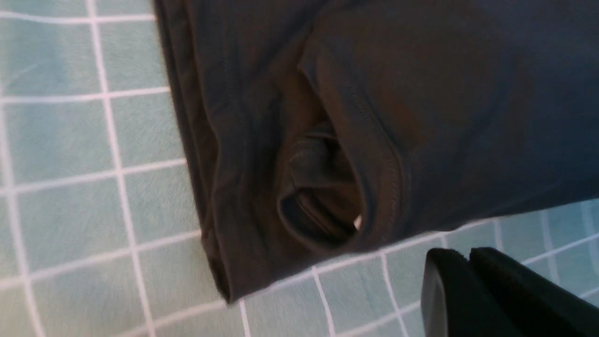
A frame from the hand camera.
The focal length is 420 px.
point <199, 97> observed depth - 22 cm
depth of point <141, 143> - 22 cm
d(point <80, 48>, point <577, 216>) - 35 cm
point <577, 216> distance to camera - 32 cm
